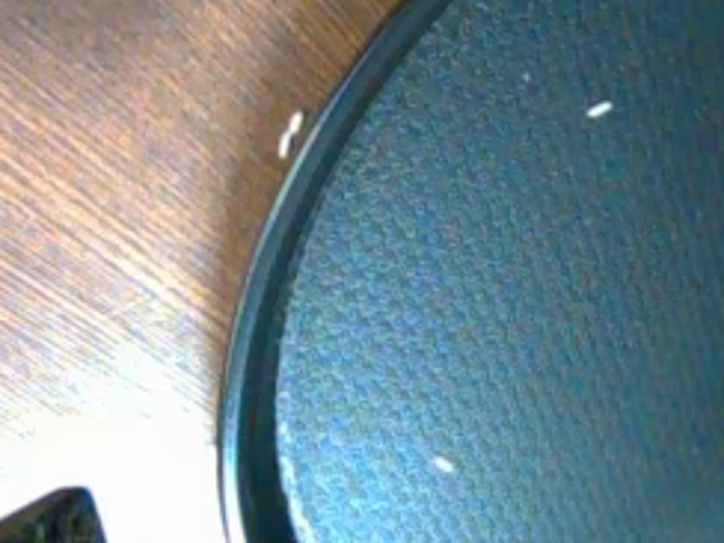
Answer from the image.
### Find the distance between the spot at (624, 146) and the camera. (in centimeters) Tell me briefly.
I'd estimate 25.7cm.

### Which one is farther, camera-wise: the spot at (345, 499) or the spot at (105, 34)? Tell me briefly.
The spot at (345, 499) sits farther back.

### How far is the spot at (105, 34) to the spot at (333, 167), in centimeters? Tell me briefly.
Straight line: 5.6cm.

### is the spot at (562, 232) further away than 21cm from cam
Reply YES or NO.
YES

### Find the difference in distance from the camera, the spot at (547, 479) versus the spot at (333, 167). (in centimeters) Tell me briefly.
Close to 7.1cm.

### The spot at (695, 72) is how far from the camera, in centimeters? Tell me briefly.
25.1cm, roughly.

